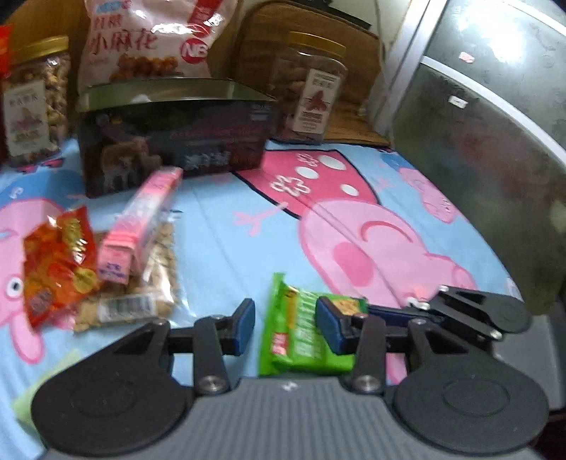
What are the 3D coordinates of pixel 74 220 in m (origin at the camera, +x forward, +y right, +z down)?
(0.150, -0.163, -0.017)

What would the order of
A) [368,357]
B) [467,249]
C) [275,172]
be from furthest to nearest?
[467,249]
[275,172]
[368,357]

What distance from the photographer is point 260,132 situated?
0.859ft

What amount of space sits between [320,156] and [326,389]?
35.4cm

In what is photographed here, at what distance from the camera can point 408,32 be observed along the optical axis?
44.1 cm

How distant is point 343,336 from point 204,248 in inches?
5.13

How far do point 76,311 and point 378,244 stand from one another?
0.267 meters

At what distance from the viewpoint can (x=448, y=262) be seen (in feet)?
0.938

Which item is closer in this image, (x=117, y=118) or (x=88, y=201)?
(x=117, y=118)

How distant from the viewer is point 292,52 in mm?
297

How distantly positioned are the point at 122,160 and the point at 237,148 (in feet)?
0.389

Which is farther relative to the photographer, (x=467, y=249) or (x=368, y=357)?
(x=467, y=249)

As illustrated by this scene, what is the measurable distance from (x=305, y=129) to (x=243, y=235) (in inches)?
9.06

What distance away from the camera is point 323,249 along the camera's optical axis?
229 millimetres

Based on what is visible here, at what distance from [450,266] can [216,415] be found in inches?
12.45

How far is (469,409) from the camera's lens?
0.042 metres

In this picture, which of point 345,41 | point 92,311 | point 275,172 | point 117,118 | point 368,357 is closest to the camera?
point 368,357

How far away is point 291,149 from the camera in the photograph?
361 millimetres

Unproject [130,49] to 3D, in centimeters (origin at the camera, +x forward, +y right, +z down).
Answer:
(21.7, -20.1, -24.6)

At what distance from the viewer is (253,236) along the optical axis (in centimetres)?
21.6

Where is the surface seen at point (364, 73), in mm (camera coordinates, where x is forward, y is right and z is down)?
(511, 177, -403)

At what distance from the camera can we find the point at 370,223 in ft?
0.928

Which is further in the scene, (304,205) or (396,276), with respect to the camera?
(304,205)
